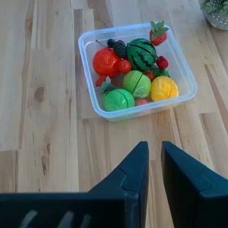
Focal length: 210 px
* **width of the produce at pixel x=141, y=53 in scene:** 5 cm.
